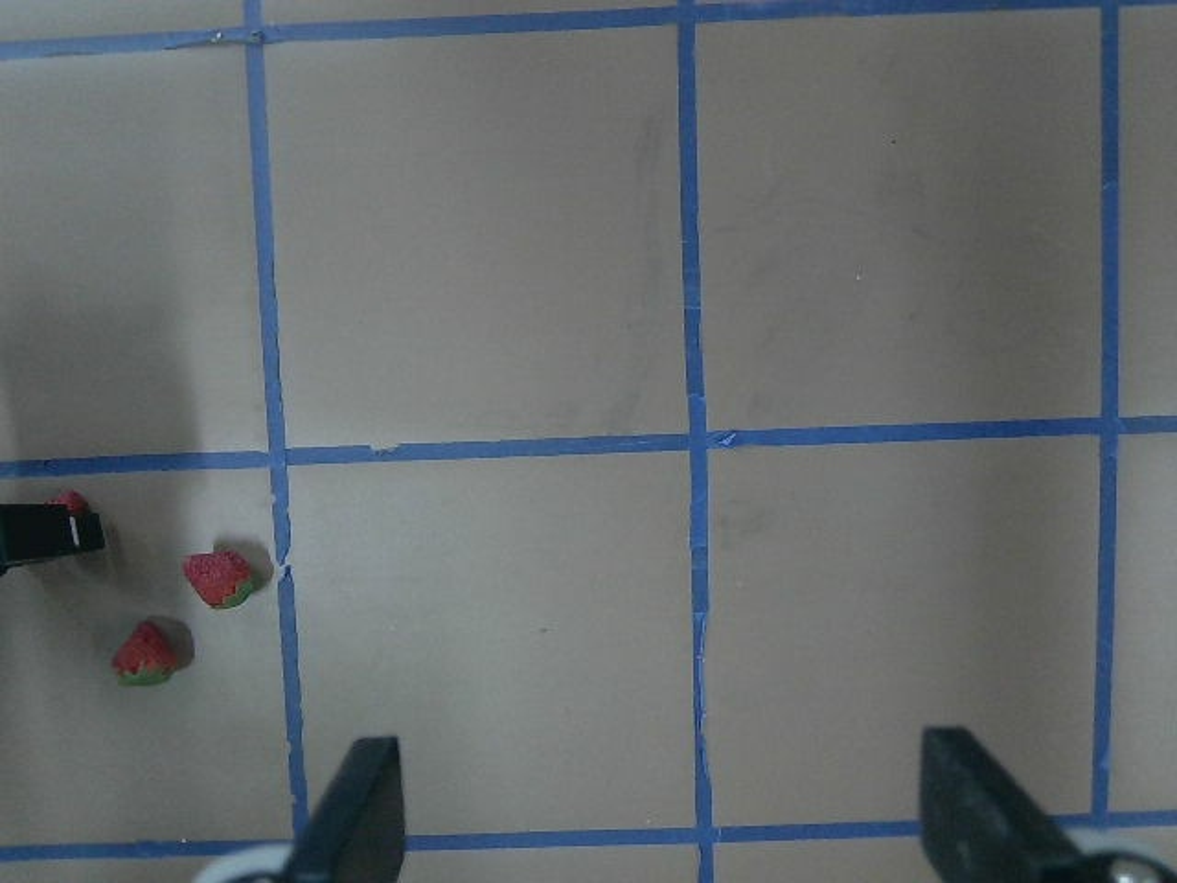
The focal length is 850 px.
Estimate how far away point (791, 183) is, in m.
0.477
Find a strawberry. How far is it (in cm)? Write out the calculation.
Position in the image: (217, 574)
Edges: (212, 555), (228, 608)
Size in the image = sqrt((228 - 212)**2 + (608 - 555)**2) = 55 px
Physical size ~ 3.1 cm
Distance from the camera = focal length * physical size / size in the image = 850 * 3.1 / 55 = 47.9 cm
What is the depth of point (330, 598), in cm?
50.4
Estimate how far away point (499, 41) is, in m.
0.472
